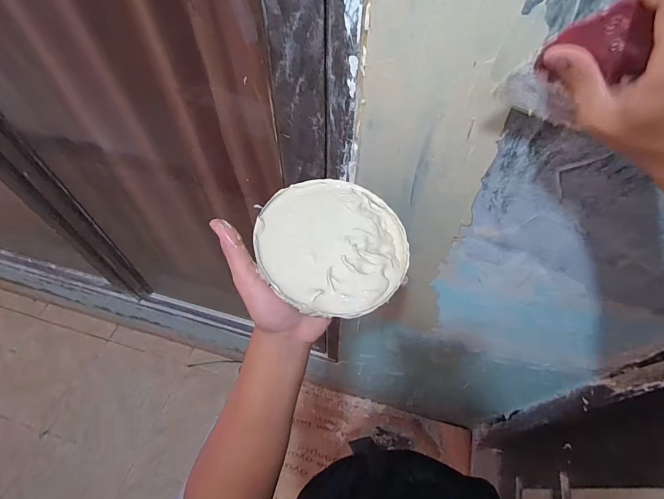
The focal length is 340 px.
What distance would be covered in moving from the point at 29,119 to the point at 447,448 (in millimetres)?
1635

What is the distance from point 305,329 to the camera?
328 mm

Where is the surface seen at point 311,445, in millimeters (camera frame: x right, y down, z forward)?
(-79, 753, 1328)

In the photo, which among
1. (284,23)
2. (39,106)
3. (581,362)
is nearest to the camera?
(284,23)

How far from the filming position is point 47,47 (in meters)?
0.735

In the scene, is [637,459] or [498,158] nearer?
[498,158]

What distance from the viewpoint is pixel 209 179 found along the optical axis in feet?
3.022

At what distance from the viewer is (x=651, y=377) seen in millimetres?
620

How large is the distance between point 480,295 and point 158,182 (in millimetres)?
975

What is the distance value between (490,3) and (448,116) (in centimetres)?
10.7

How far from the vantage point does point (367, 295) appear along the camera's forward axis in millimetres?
318

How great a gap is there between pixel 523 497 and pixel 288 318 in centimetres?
122.4

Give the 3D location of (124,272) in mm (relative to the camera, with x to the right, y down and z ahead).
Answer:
(-665, 74, 1103)

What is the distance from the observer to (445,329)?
0.767 meters

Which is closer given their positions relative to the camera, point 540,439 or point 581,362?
point 581,362

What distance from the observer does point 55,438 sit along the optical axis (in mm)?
1276

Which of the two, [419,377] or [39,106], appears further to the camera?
[419,377]

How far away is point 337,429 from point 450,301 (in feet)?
3.068

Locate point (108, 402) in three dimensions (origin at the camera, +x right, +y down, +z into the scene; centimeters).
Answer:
(-87.8, 60.3, 135.8)

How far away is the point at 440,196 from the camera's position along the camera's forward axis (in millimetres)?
476

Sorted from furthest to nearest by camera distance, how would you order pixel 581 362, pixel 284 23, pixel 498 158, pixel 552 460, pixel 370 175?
pixel 552 460, pixel 581 362, pixel 370 175, pixel 498 158, pixel 284 23

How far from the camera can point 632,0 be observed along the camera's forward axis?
221 millimetres

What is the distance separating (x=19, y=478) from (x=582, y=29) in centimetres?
183.6
